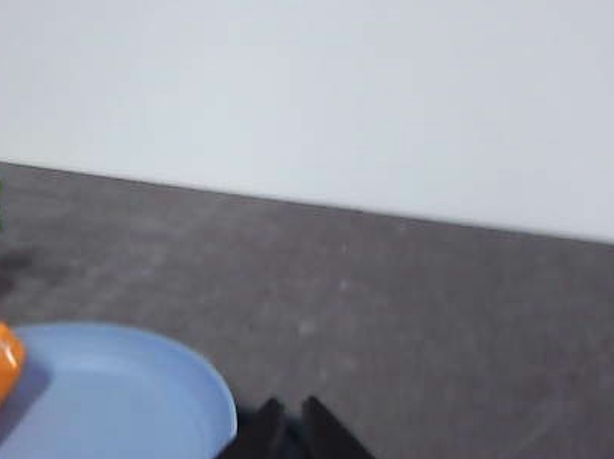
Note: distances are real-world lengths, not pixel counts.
distance between point (x=152, y=242) and point (x=150, y=259): 3.9 cm.
point (x=328, y=9) depth: 68.3 cm.
measured depth of point (x=453, y=242): 69.5 cm.
larger camera distance point (x=547, y=162) or point (x=245, y=291): Point (x=547, y=162).
dist point (x=245, y=291) to point (x=328, y=9): 30.1 cm.
point (x=345, y=43) depth: 69.2 cm.
range point (x=345, y=43) to point (x=547, y=162): 23.4 cm.
